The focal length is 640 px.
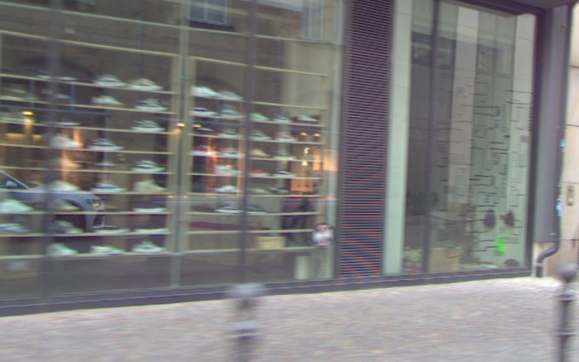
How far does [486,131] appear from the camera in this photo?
10.3m

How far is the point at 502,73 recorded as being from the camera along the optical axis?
9.99m

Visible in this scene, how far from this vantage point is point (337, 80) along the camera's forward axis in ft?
25.2

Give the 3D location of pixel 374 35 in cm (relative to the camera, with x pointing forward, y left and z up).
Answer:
(794, -106, 172)

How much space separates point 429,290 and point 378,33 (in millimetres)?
3133

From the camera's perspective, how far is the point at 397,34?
27.8 ft

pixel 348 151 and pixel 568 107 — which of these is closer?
pixel 348 151

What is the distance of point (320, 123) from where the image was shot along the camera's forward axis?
7709 mm

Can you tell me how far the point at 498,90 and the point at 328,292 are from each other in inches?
181

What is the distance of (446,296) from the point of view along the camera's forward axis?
295 inches

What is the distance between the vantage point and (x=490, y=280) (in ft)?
28.5

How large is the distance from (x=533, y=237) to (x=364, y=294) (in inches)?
137

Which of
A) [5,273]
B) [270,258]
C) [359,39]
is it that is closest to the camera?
[5,273]

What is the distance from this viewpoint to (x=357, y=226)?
7950 millimetres

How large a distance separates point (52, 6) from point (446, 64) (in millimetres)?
7073

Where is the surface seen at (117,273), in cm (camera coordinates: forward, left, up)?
(815, 217, -112)

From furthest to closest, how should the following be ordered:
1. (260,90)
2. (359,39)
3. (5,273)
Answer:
(260,90), (359,39), (5,273)

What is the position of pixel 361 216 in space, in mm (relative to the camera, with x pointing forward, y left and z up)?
(7934, -891, -419)

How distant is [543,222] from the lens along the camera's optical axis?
31.1 ft

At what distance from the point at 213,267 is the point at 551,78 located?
5.53 m

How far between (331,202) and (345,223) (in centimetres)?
33

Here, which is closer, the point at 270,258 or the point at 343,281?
the point at 343,281

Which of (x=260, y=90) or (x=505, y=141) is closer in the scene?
(x=505, y=141)
